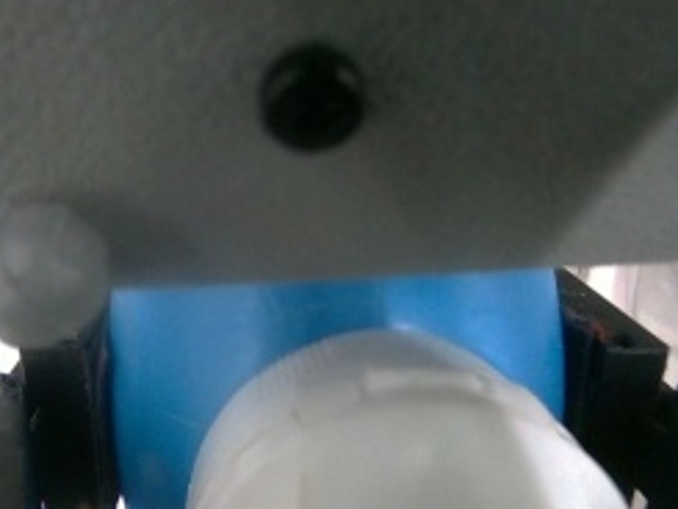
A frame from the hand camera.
Q: What's the distance to the white cap at (402, 460) from the camera position, in inches? Leave out the unit.
A: 2
Q: So how far away from us is the surface at (45, 460) in this picture, in inches? Leave out the unit.
A: 3
Q: Is it the case that the surface at (568, 341) is closer to the camera than the surface at (308, 374)? Reply YES or NO.
A: NO
